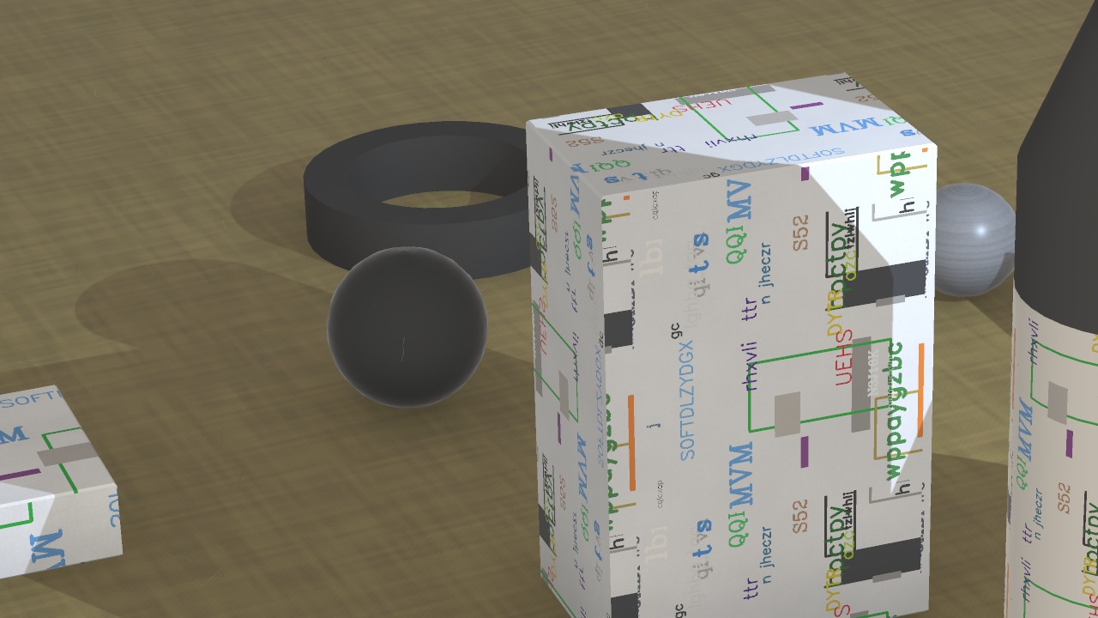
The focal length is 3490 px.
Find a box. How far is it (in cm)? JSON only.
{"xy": [734, 354], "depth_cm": 103.0}
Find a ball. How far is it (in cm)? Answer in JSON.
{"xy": [407, 327], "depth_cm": 119.9}
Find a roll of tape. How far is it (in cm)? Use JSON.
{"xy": [421, 166], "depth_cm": 141.2}
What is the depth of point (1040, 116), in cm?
92.7
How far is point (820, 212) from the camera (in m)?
1.021
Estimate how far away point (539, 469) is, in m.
1.098
